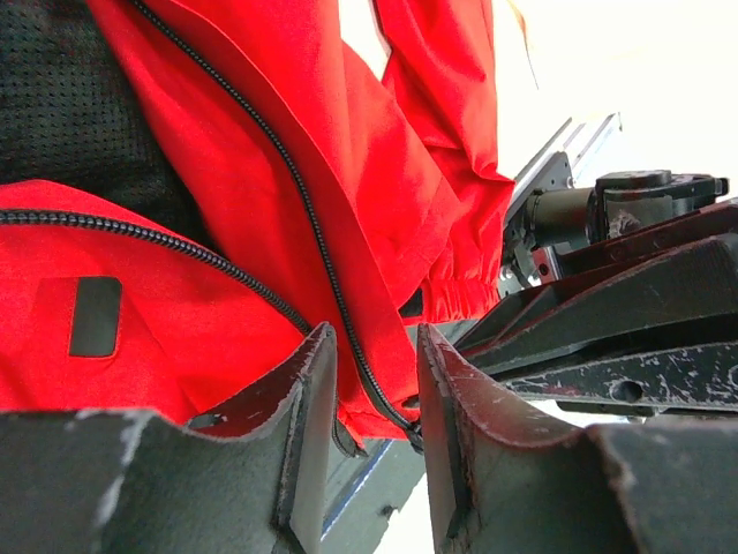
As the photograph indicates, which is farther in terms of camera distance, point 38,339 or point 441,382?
point 38,339

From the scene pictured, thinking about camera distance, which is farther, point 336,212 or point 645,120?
point 645,120

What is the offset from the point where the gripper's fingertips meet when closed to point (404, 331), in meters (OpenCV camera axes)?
(0.010, 0.001, 0.016)

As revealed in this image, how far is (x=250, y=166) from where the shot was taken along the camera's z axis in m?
0.159

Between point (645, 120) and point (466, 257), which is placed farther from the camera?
point (645, 120)

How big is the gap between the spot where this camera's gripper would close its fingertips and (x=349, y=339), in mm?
23

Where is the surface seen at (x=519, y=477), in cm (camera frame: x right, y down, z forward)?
(1.5, 2.1, 4.6)

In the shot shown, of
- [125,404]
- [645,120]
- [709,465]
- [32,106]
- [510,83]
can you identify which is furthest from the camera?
[645,120]

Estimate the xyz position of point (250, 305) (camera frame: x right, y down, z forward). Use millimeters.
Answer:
(-50, 11, 183)

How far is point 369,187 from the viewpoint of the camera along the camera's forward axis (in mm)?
245

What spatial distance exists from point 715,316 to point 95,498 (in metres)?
0.162

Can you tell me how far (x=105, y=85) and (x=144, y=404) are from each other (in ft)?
0.420

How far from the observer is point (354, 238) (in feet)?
0.520

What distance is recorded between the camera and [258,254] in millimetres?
173

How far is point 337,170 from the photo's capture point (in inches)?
6.89

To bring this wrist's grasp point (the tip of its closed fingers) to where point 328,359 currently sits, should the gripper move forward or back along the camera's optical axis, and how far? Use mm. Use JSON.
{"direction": "back", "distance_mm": 29}

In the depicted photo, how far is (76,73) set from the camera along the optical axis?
0.126 meters

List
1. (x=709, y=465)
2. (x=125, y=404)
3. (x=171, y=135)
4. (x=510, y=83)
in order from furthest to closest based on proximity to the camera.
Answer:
(x=510, y=83)
(x=125, y=404)
(x=171, y=135)
(x=709, y=465)

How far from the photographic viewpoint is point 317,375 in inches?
4.04

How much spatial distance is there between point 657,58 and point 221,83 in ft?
1.596

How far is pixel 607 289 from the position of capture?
0.152 m

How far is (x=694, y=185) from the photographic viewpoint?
1.090 feet

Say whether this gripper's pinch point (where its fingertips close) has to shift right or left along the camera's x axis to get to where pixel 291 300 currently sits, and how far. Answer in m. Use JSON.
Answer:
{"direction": "left", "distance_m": 0.034}

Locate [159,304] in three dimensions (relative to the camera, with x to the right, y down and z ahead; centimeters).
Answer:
(-8.4, 1.0, 17.4)

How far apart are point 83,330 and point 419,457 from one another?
0.251 metres

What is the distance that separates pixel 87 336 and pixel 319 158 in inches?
4.66
